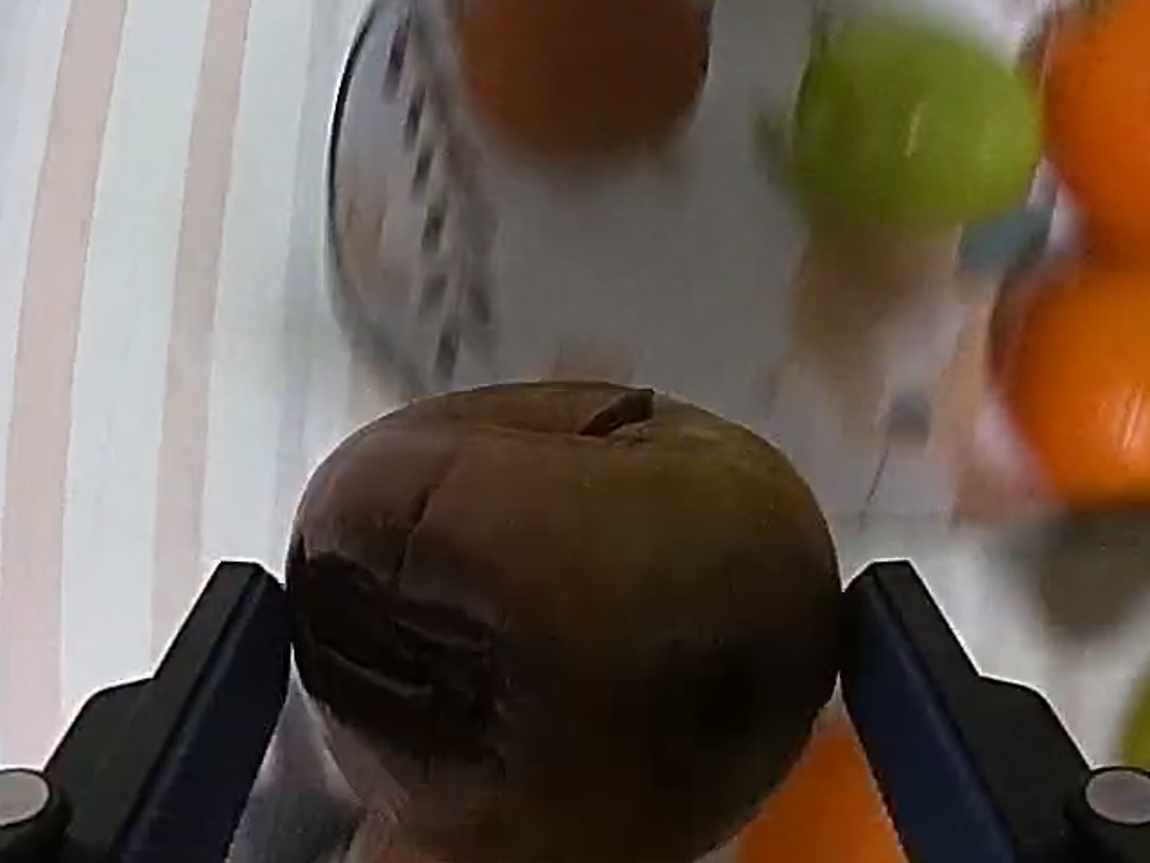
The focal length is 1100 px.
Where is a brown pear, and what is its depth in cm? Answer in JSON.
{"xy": [566, 605], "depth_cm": 9.7}
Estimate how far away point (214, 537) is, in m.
0.246
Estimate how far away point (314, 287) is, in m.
0.262
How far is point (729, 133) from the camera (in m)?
0.280
